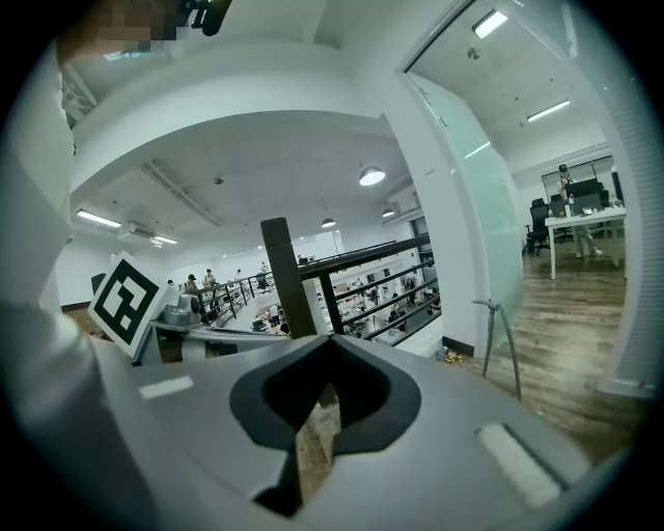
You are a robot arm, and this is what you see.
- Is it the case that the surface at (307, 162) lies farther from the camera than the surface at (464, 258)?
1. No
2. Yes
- 2
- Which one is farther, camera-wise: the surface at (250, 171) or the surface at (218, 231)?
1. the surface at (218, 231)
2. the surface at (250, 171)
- 1
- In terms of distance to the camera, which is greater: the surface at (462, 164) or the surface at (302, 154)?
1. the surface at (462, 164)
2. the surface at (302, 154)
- 2
